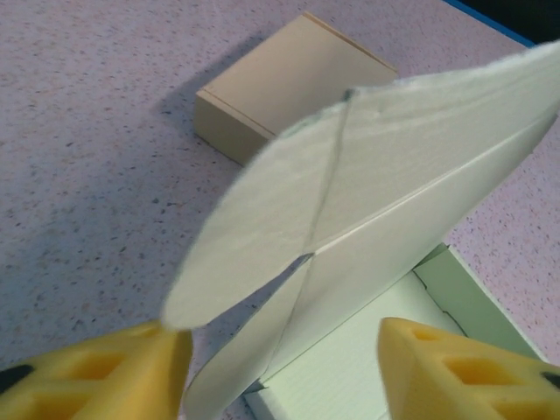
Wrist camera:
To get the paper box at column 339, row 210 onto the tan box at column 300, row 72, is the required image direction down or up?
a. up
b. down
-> a
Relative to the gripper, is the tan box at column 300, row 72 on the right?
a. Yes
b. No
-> a
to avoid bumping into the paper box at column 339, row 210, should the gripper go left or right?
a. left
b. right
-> a
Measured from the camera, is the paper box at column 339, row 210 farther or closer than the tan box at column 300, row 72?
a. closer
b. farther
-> a
